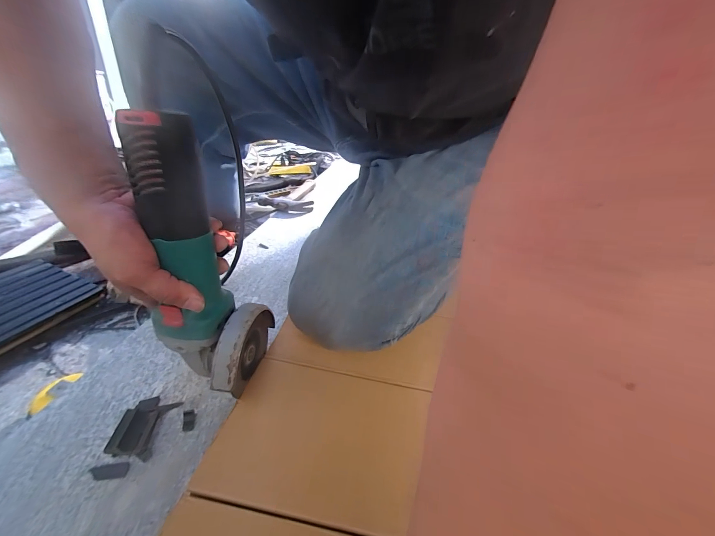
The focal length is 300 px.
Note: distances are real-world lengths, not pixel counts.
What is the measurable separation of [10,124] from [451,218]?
387 millimetres

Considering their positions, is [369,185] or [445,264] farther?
[369,185]

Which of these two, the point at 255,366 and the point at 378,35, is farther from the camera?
the point at 255,366

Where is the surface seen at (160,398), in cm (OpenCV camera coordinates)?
(-22.2, 14.6, 34.1)

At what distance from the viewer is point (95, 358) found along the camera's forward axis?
462mm

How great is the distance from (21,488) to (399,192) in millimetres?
436

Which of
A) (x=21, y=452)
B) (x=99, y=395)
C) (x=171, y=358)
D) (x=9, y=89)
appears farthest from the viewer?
(x=171, y=358)

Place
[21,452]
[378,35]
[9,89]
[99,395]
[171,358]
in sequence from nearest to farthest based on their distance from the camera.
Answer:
[378,35], [9,89], [21,452], [99,395], [171,358]

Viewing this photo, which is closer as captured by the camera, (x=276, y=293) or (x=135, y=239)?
(x=135, y=239)

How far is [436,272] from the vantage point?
0.334 m

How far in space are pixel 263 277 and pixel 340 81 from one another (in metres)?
0.376

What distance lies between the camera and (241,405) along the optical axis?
318mm

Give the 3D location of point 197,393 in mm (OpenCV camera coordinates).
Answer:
(-187, 147, 355)

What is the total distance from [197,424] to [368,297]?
0.741ft

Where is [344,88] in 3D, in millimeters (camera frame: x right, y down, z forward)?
(-13, -182, 307)

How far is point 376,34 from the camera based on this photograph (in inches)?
7.48

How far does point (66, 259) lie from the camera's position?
0.606 meters

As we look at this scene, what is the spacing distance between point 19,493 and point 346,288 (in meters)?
0.328

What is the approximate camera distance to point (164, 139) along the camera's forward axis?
0.235m

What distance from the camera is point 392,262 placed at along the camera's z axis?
319mm

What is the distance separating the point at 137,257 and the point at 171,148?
0.307 feet

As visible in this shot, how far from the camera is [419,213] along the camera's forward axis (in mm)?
323

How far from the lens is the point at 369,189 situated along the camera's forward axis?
36.2 cm
